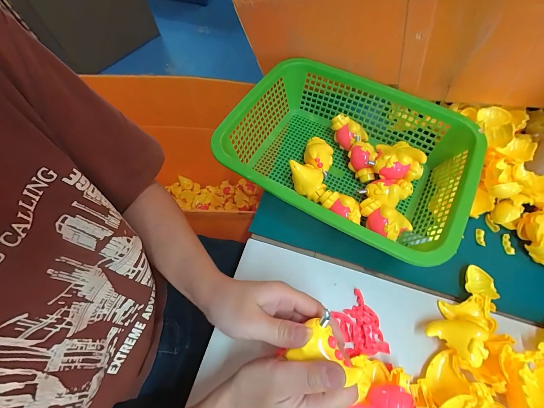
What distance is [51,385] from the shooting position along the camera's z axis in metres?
0.20

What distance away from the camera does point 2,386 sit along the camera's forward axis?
173mm

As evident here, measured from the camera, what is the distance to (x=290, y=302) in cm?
24.5

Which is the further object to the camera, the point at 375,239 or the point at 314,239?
the point at 314,239

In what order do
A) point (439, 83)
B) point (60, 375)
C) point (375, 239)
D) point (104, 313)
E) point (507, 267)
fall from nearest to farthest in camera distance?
1. point (60, 375)
2. point (104, 313)
3. point (375, 239)
4. point (507, 267)
5. point (439, 83)

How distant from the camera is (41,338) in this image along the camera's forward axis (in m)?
0.20

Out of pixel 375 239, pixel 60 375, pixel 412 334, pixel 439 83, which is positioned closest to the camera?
pixel 60 375

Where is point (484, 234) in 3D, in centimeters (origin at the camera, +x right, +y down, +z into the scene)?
(33.1, 4.8, 39.2)

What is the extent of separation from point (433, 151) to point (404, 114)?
0.08 m

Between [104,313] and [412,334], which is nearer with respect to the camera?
[104,313]

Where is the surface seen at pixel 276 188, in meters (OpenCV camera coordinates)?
(0.006, -0.021, 0.330)

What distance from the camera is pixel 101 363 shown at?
0.24m

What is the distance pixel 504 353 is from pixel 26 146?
487 mm

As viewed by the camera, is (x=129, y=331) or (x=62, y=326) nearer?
(x=62, y=326)

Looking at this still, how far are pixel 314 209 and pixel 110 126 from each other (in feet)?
0.80

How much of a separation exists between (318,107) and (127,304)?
1.450ft

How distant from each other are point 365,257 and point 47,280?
1.191 feet

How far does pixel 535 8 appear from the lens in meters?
0.29

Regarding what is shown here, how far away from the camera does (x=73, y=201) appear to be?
209mm

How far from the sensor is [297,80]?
18.41 inches

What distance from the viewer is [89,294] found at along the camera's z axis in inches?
9.17

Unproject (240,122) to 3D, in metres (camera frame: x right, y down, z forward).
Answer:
(-0.050, -0.131, 0.404)

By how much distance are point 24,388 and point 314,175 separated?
1.217 feet
